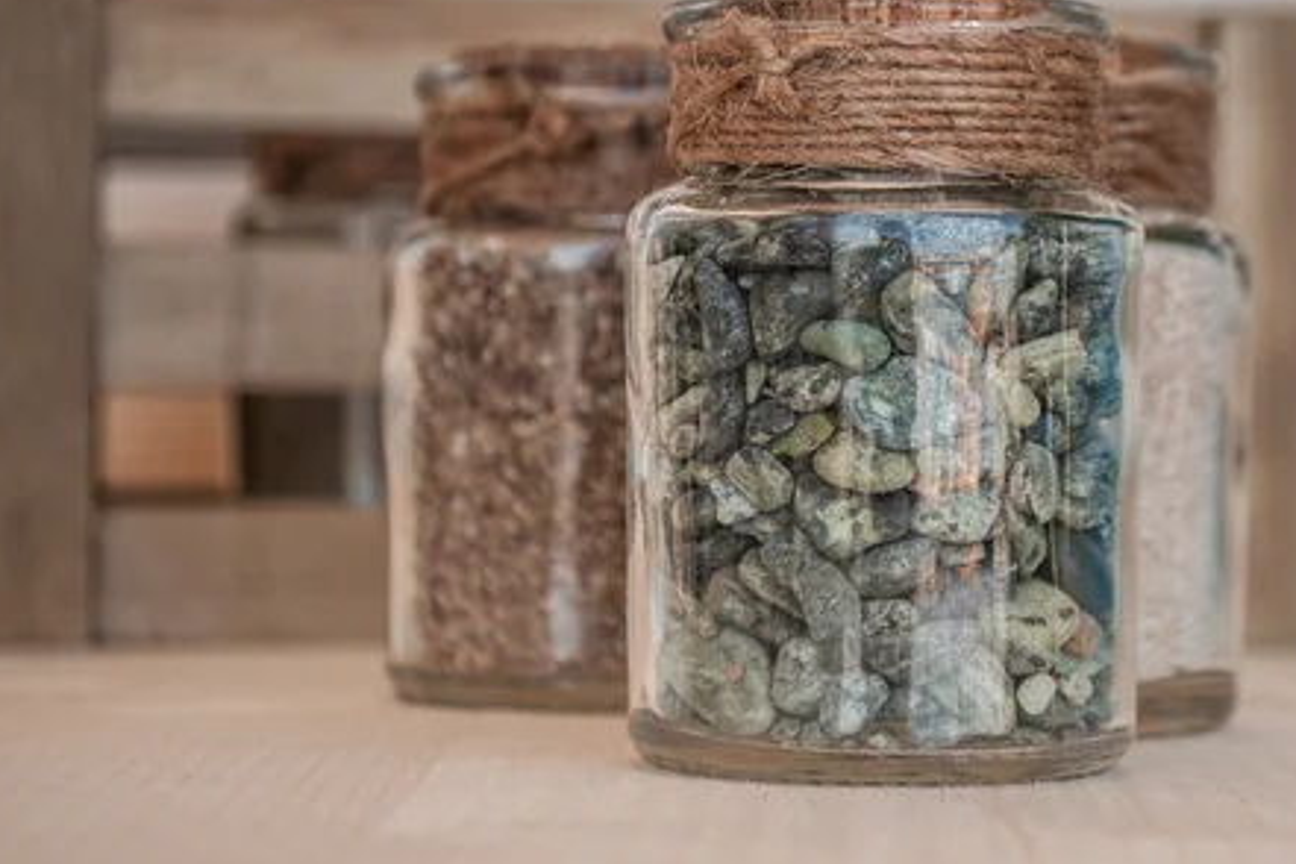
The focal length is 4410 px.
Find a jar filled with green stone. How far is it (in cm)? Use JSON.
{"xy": [880, 389], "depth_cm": 59.4}
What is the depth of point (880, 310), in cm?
59.4
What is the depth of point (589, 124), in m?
0.698
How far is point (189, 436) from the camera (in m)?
1.054
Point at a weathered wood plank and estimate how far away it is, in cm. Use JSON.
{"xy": [1285, 307], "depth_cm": 83.8}
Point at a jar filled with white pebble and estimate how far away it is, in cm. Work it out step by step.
Position in the image: (1182, 383)
Edge pixels: (1165, 42), (1194, 730)
Apparent size = √((1194 - 1165)² + (730 - 42)²) = 689 px
True size ≈ 10.7 cm
Depth = focal length × true size / apparent size = 4410 × 10.7 / 689 = 68.5 cm
